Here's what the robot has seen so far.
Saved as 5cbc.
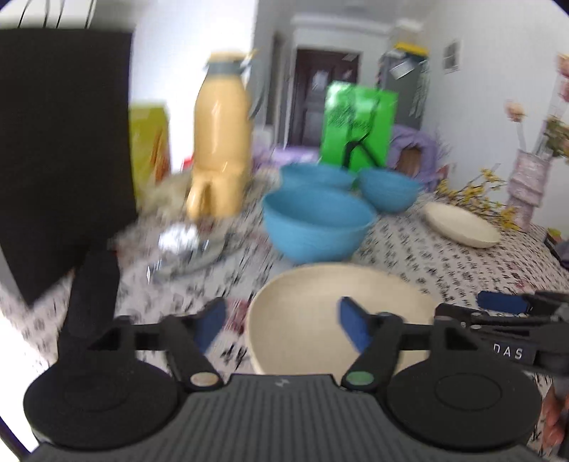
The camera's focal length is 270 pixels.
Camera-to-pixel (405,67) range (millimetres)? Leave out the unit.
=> 2405
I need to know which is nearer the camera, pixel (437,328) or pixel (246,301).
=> pixel (437,328)
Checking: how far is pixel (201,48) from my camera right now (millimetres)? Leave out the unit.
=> 2334
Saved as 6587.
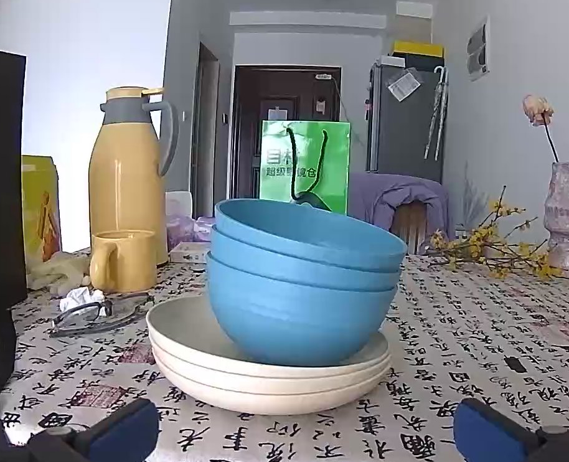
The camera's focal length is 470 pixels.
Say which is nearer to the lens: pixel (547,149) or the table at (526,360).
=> table at (526,360)
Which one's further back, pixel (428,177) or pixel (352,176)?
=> pixel (428,177)
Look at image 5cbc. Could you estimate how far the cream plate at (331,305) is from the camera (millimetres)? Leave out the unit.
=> 263
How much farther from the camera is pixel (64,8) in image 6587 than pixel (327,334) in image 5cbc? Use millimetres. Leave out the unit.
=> 2724
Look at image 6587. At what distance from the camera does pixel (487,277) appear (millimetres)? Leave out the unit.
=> 796
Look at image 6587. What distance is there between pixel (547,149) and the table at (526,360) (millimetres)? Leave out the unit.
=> 1558
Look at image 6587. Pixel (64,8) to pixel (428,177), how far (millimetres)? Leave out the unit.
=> 3074
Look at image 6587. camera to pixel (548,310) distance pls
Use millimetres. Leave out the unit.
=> 585
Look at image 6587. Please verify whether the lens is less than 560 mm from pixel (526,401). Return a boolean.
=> True
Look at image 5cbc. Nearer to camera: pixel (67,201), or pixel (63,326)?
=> pixel (63,326)
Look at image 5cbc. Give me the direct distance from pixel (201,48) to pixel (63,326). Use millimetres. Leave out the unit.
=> 3155
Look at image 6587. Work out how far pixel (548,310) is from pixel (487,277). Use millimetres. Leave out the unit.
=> 213
